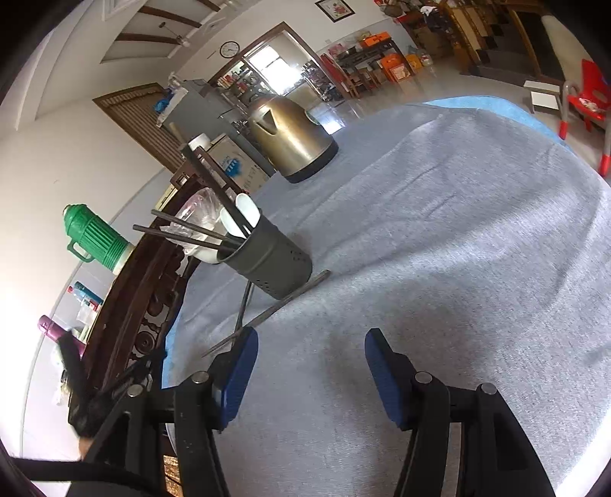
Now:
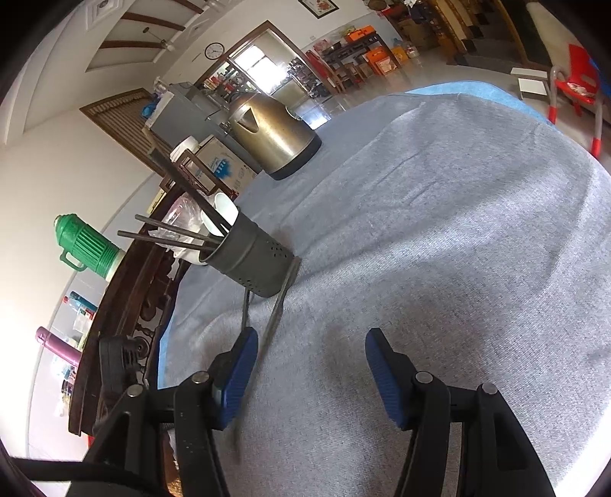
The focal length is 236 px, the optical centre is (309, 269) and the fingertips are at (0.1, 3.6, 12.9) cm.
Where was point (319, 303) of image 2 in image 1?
[337, 308]
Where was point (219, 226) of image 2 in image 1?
[241, 227]
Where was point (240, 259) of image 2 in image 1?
[260, 261]
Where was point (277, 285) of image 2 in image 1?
[294, 288]
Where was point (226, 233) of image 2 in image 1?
[248, 234]
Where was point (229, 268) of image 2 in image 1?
[248, 269]
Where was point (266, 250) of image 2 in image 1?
[286, 253]
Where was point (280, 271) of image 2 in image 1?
[299, 275]
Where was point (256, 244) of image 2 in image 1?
[276, 247]
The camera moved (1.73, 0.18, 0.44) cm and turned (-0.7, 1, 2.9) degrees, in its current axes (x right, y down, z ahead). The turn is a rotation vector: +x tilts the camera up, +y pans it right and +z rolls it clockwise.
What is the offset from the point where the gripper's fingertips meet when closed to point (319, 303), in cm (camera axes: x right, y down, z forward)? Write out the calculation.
Same point in image 1: (337, 308)
Lens distortion: small
Without the rotation = (337, 308) rotated by (0.7, -1, -2.9) degrees = (335, 304)
Disparity in x = 335 − 319 = 16 px
Pixels from centre = 335 − 309 = 26 px
Depth = (focal length × move right − pixels from centre × move ahead) / disparity = (236 × 1.73 − 26 × 0.44) / 16 = (408.28 − 11.44) / 16 = 396.84 / 16 = 24.8 cm
Right of the camera = (x − centre x) × depth / focal length = (319 − 309) × 24.8 / 236 = 1.1 cm
Down from the camera = (y − centre y) × depth / focal length = (303 − 269) × 24.8 / 236 = 3.6 cm
From the fingertips = (right, down, depth) − fingertips = (1.1, 3.6, 24.8) − (0.1, 3.6, 12.9) = (1.0, 0.0, 11.9) cm
If I closed now, would that point be between the fingertips? no
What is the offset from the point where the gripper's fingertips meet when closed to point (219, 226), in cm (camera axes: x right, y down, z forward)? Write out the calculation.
Same point in image 1: (241, 227)
Lens distortion: too large to triangulate
Estimated depth ≈ 23.7 cm
Right of the camera ≈ -9.7 cm
Down from the camera ≈ -4.6 cm
From the fingertips = (right, down, depth) − fingertips = (-9.7, -4.6, 23.7) − (0.1, 3.6, 12.9) = (-9.8, -8.2, 10.8) cm
If I closed now, would that point be between the fingertips? no
